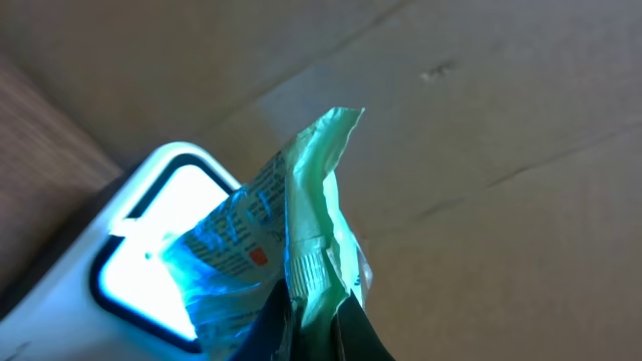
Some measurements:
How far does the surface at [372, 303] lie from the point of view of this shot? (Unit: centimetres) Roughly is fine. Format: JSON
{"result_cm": 31}
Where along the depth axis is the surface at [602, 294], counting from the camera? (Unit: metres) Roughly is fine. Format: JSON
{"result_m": 0.28}
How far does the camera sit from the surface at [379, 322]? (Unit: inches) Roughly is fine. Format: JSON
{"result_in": 13}
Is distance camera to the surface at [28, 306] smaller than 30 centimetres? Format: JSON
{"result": true}
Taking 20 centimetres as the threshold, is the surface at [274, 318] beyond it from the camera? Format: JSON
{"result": false}
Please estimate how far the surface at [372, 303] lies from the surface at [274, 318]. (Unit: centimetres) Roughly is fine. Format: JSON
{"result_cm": 26}
